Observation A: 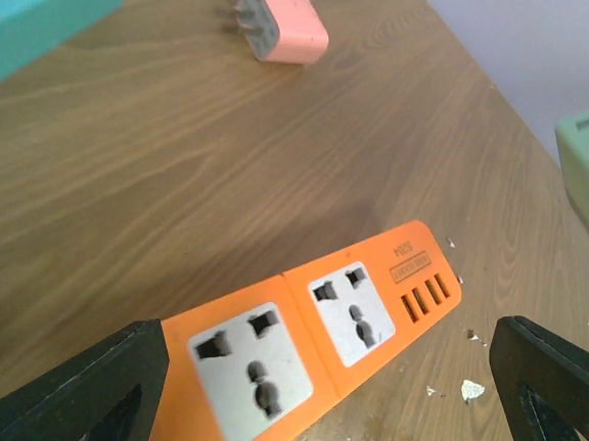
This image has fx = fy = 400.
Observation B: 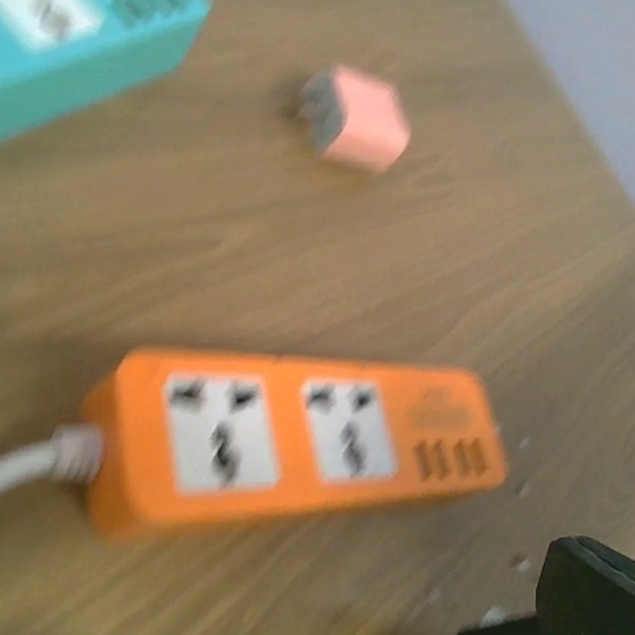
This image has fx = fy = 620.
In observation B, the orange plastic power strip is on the left.
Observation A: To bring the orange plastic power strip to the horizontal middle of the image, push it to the left.
